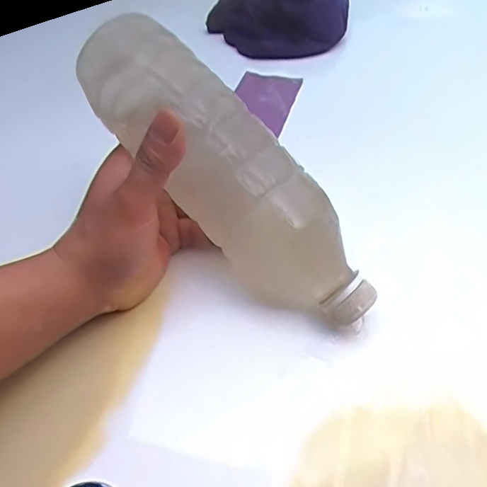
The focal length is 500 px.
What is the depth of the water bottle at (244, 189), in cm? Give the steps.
Endpoints: (99, 27), (357, 320)
True span ≈ 23.2 cm
Apparent span = √((357 - 99)² + (320 - 27)²) = 390 px
Depth = focal length · true span / apparent span = 500 · 23.2 / 390 = 29.7 cm
